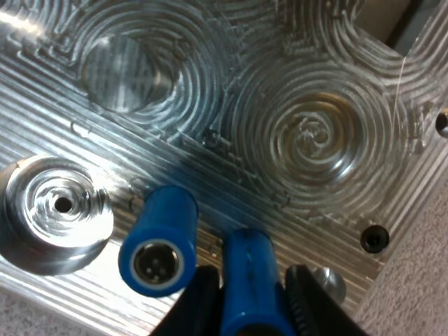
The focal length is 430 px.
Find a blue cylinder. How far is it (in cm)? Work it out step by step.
Position in the image: (157, 252)
Opposite edges: (125, 239), (195, 243)
Apparent size = √((195 - 125)² + (243 - 239)²) = 70 px
Physical size ≈ 1.7 cm
Depth = focal length · physical size / apparent size = 430 · 1.7 / 70 = 10.4 cm
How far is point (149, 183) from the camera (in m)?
0.14
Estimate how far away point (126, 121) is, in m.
0.14
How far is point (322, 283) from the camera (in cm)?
15.7
